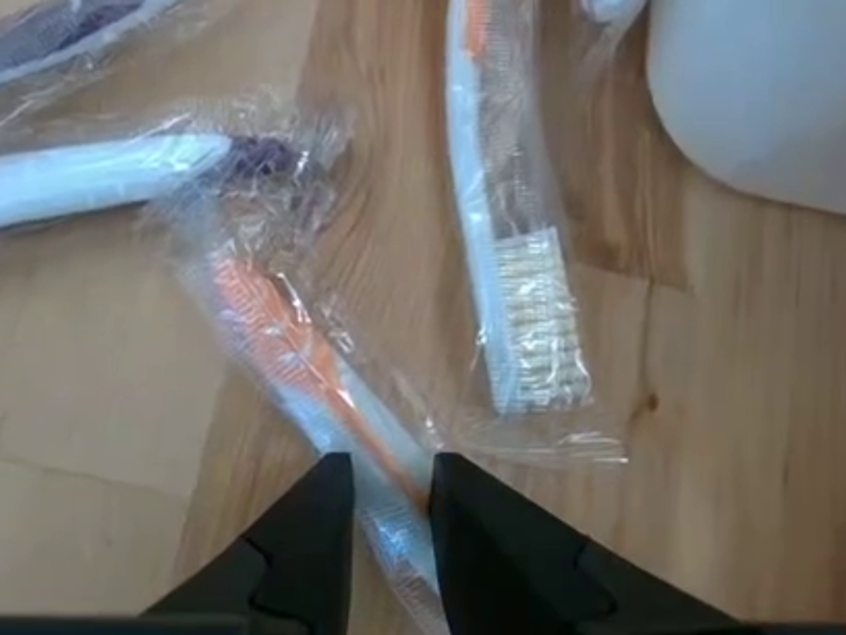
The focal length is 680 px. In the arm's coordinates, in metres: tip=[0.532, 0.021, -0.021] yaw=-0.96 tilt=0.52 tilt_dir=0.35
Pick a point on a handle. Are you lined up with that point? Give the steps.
Handle: at (361, 438)
Going straight down, the gripper lands at: (395, 479)
Offset right in the picture ≈ -0.005 m
Offset up in the picture ≈ 0.006 m
Picture right, in the arm's axes = (cos(yaw), sin(yaw)) = (cos(-0.96), sin(-0.96)) = (0.574, -0.819)
Picture up, in the arm's axes = (-sin(yaw), cos(yaw)) = (0.819, 0.574)
Move = offset right · picture right + offset up · picture up = -0.005 · (0.574, -0.819) + 0.006 · (0.819, 0.574) = (0.002, 0.008) m
New position = tip + move = (0.532, 0.021) + (0.002, 0.008) = (0.534, 0.029) m
Distance to move = √(0.002² + 0.008²) = 0.008 m
Lined up (within 0.02 m)? 0.008 < 0.02, so yes
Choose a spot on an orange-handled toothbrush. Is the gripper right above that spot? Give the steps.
Orange-handled toothbrush: at (287, 353)
Going straight down, the gripper lands at: (395, 479)
Offset right in the picture ≈ -0.018 m
Offset up in the picture ≈ 0.020 m
Picture right, in the arm's axes = (cos(yaw), sin(yaw)) = (cos(-0.96), sin(-0.96)) = (0.574, -0.819)
Picture up, in the arm's axes = (-sin(yaw), cos(yaw)) = (0.819, 0.574)
Move = offset right · picture right + offset up · picture up = -0.018 · (0.574, -0.819) + 0.020 · (0.819, 0.574) = (0.006, 0.026) m
New position = tip + move = (0.532, 0.021) + (0.006, 0.026) = (0.538, 0.047) m
Distance to move = √(0.006² + 0.026²) = 0.027 m
Lined up (within 0.02 m)? 0.027 ≥ 0.02, so no
